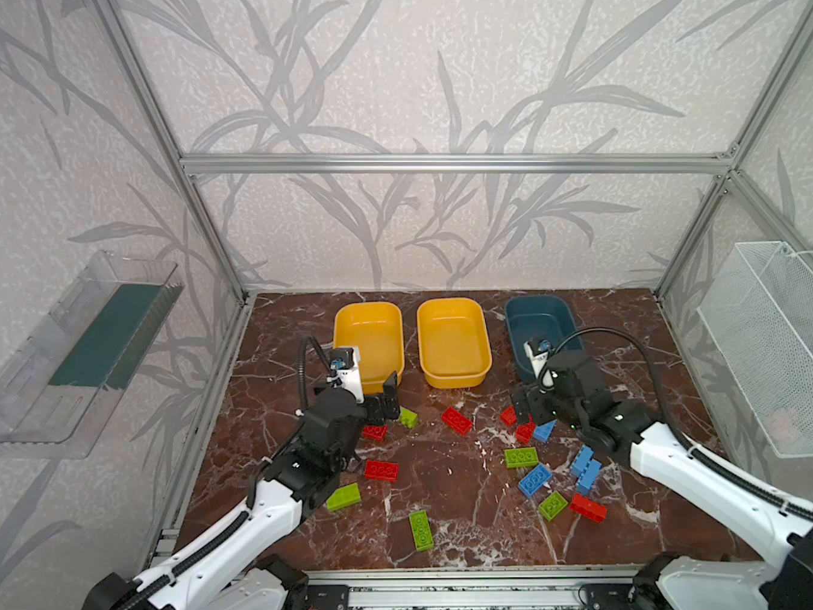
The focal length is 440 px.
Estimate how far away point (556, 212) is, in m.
1.084
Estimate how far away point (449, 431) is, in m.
0.964
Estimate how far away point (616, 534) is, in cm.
83.4
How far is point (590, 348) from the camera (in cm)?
111.6
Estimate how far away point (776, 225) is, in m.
0.835
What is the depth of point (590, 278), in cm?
125.1
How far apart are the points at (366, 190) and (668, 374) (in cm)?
84.3
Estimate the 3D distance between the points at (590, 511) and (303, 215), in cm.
90.8
